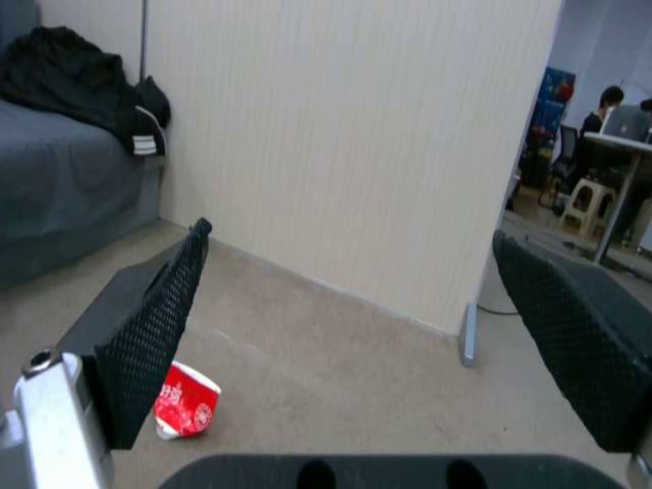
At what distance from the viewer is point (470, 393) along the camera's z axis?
91.2cm

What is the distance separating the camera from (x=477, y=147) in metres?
1.005

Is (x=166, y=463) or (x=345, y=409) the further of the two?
(x=345, y=409)

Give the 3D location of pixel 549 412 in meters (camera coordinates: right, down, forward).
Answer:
(0.617, 0.347, 0.926)

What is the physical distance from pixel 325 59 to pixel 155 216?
76.8 cm

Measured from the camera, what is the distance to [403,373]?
90.6cm

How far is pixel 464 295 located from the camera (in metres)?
1.099

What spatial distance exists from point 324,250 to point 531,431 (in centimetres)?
70.8

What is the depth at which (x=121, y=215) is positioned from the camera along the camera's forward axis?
1.077 m

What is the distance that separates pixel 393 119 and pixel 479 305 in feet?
2.373

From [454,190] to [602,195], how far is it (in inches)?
125.88

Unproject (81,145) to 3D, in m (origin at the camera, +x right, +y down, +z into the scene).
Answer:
(-0.638, -0.198, 0.860)

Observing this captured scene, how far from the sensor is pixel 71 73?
1043 mm

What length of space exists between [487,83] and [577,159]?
3.741 meters

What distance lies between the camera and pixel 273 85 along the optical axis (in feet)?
3.573

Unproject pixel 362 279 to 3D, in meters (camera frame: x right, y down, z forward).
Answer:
(0.120, 0.086, 1.160)

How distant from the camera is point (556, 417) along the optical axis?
3.008 feet

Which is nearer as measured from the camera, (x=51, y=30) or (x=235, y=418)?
(x=235, y=418)

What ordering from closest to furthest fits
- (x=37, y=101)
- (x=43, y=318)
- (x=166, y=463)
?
(x=166, y=463)
(x=43, y=318)
(x=37, y=101)

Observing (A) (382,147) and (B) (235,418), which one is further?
(A) (382,147)

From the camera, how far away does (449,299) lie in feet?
3.650

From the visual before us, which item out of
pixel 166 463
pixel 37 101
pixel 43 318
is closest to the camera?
pixel 166 463

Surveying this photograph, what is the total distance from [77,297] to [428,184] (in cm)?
100.2
